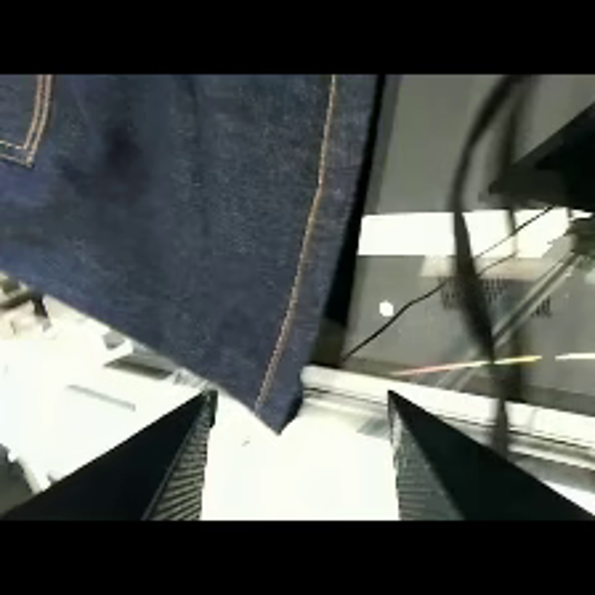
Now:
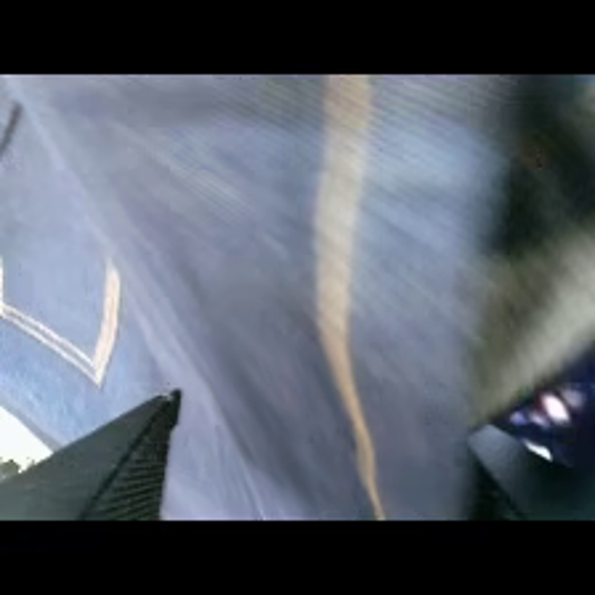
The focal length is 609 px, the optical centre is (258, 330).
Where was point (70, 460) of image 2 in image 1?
on the gripper
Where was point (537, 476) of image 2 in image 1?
on the gripper
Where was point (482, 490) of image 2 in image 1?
on the gripper
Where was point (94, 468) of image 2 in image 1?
on the gripper
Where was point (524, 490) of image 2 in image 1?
on the gripper
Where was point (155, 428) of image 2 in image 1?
on the gripper
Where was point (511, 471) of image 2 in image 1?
on the gripper
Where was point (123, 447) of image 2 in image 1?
on the gripper
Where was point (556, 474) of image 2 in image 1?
on the gripper
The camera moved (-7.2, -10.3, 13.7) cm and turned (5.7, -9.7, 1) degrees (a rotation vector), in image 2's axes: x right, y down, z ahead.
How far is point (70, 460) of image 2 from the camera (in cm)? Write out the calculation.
Same point in image 1: it moves with the camera, so can't triangulate
Estimated depth ≈ 12.3 cm
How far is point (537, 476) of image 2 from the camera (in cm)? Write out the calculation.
Same point in image 1: it moves with the camera, so can't triangulate
Estimated depth ≈ 11.4 cm
